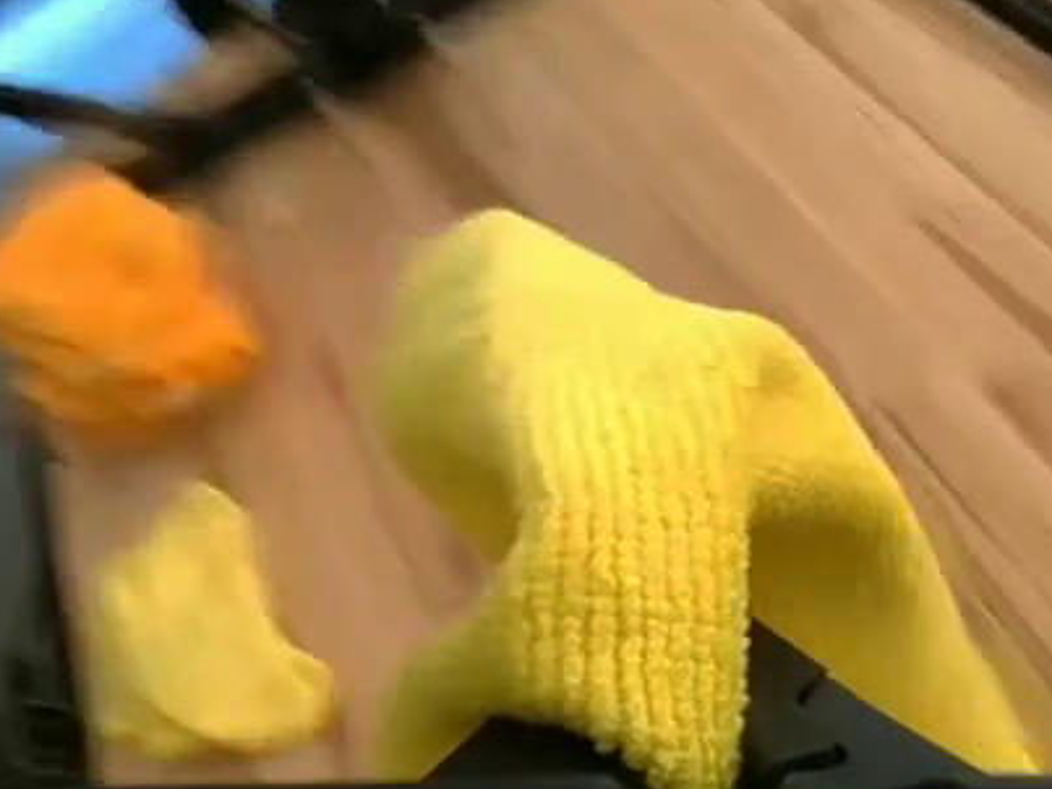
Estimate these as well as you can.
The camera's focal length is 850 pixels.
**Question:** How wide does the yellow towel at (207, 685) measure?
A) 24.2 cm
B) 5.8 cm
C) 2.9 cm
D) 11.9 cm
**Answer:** D) 11.9 cm

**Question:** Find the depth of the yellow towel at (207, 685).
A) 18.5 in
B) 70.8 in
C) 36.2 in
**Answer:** A) 18.5 in

